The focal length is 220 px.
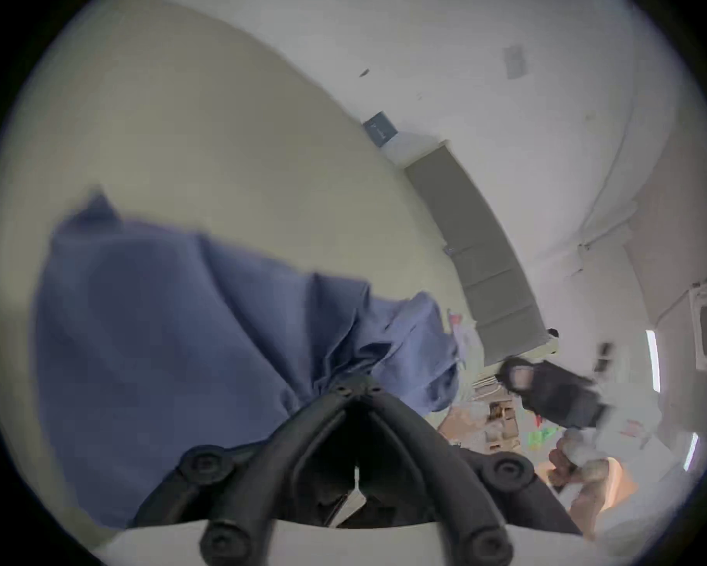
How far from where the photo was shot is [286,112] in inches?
11.85

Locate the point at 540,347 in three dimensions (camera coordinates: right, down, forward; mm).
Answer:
(702, 242, 606)

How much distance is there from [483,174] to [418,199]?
930mm

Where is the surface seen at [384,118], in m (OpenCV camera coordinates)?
(0.149, -0.839, 0.912)

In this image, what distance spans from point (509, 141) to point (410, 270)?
1.507 m

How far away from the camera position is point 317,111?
450mm

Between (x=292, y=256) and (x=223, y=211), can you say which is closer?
(x=223, y=211)

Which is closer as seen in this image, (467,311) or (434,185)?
(467,311)

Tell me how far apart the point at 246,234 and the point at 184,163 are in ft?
0.281

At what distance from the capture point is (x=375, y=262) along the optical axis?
1.081ft

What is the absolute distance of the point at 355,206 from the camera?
0.356 meters

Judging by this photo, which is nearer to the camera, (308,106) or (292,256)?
(292,256)

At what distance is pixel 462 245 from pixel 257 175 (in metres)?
0.872

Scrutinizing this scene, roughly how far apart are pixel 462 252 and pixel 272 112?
0.842 m

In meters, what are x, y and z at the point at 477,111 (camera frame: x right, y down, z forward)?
(0.704, -0.996, 0.875)

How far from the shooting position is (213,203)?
143 mm

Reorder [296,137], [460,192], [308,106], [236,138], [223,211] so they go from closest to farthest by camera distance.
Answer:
[223,211], [236,138], [296,137], [308,106], [460,192]

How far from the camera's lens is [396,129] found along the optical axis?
3.227 ft

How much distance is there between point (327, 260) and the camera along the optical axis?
9.23 inches

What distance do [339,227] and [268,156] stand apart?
0.422ft

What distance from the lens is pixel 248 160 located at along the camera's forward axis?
0.613 feet

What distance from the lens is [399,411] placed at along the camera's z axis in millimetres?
72

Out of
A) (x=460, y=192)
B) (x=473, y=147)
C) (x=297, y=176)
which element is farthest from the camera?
(x=473, y=147)
